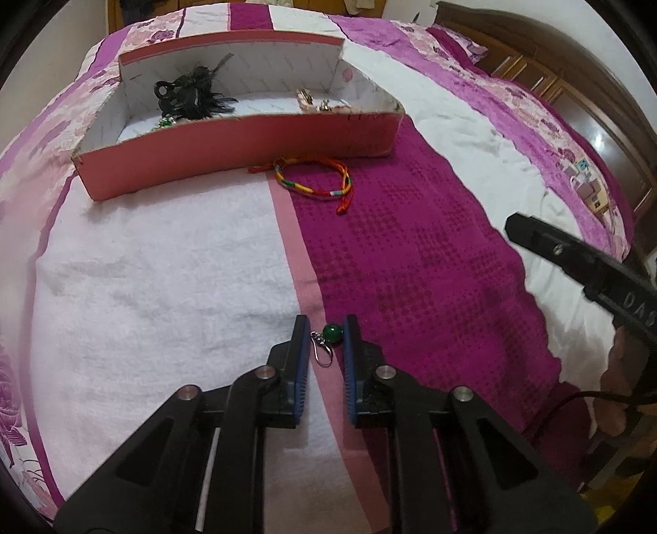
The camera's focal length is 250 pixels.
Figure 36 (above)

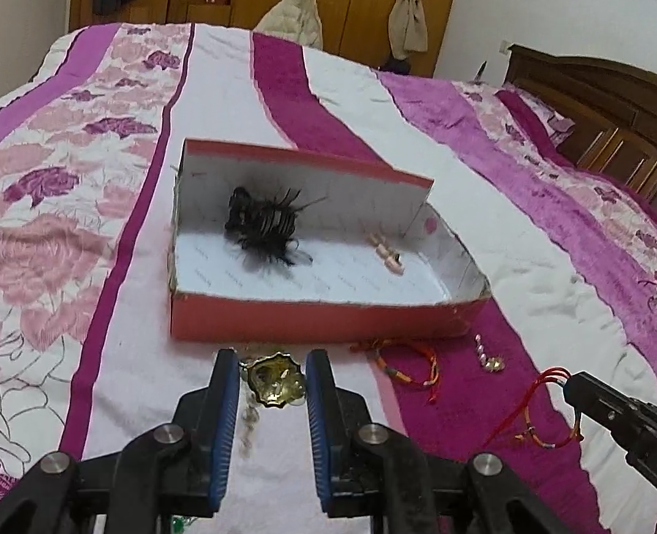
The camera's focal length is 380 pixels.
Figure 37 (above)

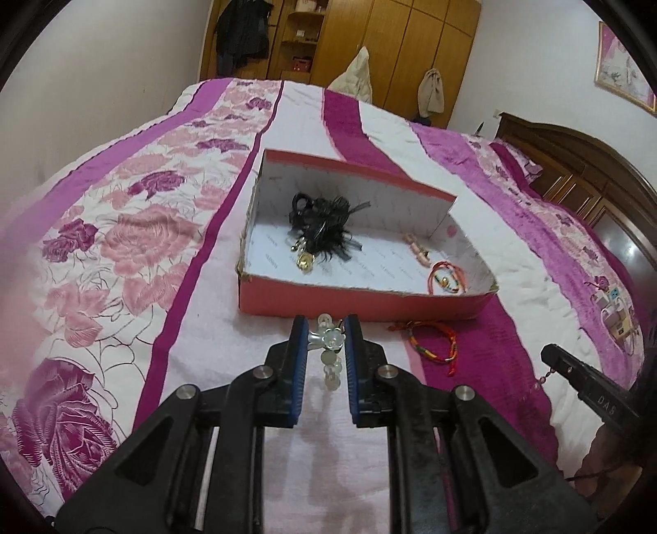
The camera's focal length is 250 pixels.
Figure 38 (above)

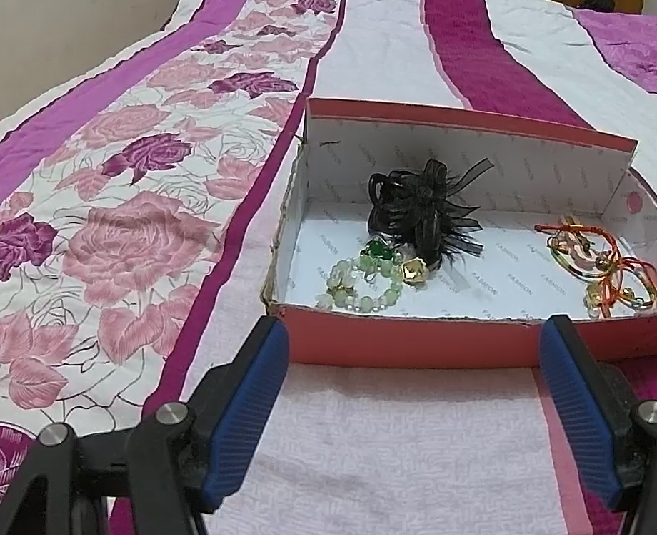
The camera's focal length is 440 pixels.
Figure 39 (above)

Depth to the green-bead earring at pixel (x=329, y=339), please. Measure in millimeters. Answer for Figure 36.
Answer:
117 mm
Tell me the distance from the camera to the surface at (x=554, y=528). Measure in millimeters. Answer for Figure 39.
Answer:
156 mm
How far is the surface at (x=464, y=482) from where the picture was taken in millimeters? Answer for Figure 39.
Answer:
182 mm
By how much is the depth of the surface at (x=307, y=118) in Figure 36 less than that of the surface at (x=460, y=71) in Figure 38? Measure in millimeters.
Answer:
1720 mm
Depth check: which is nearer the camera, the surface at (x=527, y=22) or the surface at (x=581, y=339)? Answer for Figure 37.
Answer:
The surface at (x=581, y=339)
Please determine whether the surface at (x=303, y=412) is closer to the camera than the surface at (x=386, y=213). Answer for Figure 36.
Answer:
Yes
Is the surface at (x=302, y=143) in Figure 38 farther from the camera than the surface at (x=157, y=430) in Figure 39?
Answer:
Yes
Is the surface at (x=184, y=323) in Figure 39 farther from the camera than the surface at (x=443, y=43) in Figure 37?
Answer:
No
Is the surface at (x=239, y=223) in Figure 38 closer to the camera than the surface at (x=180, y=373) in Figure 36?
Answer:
No
